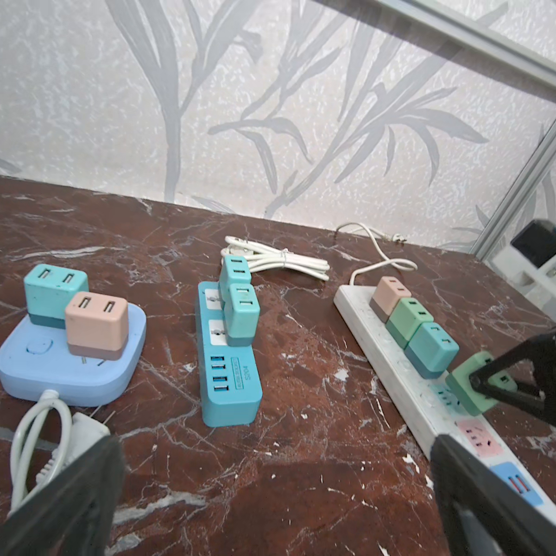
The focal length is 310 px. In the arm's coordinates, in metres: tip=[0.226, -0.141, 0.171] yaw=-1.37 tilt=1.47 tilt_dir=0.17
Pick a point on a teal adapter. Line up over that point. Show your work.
Teal adapter: at (53, 284)
Spot straight below the gripper: below the picture
Error right in the picture ≈ -0.157 m
Error up in the picture ≈ 0.161 m
Picture right, in the arm's axes = (cos(yaw), sin(yaw)) = (cos(-1.37), sin(-1.37)) = (0.199, -0.980)
Picture up, in the arm's axes = (-sin(yaw), cos(yaw)) = (0.980, 0.199)
Move = error right × picture right + error up × picture up = -0.157 × (0.199, -0.980) + 0.161 × (0.980, 0.199) = (0.127, 0.186) m
New position = tip + move = (0.226, -0.141) + (0.127, 0.186) = (0.353, 0.045) m
Length of the move = √(0.127² + 0.186²) = 0.225 m
Lined up before the move (within 0.02 m)? 0.225 ≥ 0.02, so no
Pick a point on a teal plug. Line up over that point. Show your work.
Teal plug: at (242, 306)
Spot straight below the gripper: below the picture
Error right in the picture ≈ -0.004 m
Error up in the picture ≈ 0.182 m
Picture right, in the arm's axes = (cos(yaw), sin(yaw)) = (cos(-1.37), sin(-1.37)) = (0.199, -0.980)
Picture up, in the arm's axes = (-sin(yaw), cos(yaw)) = (0.980, 0.199)
Move = error right × picture right + error up × picture up = -0.004 × (0.199, -0.980) + 0.182 × (0.980, 0.199) = (0.178, 0.040) m
New position = tip + move = (0.226, -0.141) + (0.178, 0.040) = (0.404, -0.101) m
Length of the move = √(0.178² + 0.040²) = 0.182 m
Lined up before the move (within 0.02 m)? 0.182 ≥ 0.02, so no
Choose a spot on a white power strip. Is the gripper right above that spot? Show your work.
White power strip: at (424, 402)
Spot straight below the gripper: below the picture
Error right in the picture ≈ 0.203 m
Error up in the picture ≈ 0.154 m
Picture right, in the arm's axes = (cos(yaw), sin(yaw)) = (cos(-1.37), sin(-1.37)) = (0.199, -0.980)
Picture up, in the arm's axes = (-sin(yaw), cos(yaw)) = (0.980, 0.199)
Move = error right × picture right + error up × picture up = 0.203 × (0.199, -0.980) + 0.154 × (0.980, 0.199) = (0.191, -0.168) m
New position = tip + move = (0.226, -0.141) + (0.191, -0.168) = (0.417, -0.309) m
Length of the move = √(0.191² + (-0.168)²) = 0.254 m
Lined up (within 0.02 m)? 0.254 ≥ 0.02, so no
